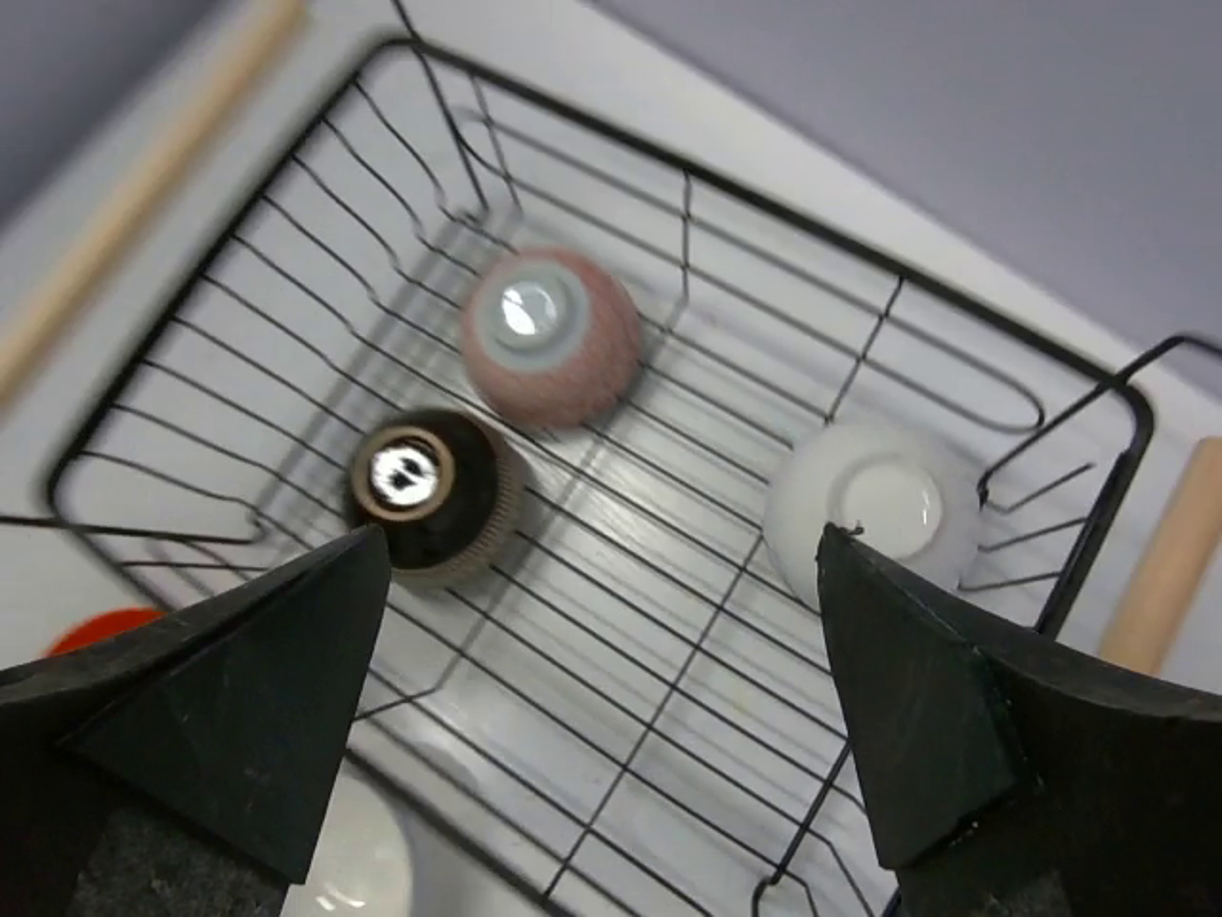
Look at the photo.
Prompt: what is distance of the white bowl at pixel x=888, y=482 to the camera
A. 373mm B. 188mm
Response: A.

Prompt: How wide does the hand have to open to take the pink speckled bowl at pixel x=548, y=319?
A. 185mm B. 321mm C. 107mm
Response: C.

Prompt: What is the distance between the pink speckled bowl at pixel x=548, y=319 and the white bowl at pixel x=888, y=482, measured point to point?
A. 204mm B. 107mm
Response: A.

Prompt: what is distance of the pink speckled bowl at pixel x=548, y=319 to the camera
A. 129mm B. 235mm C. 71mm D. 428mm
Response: D.

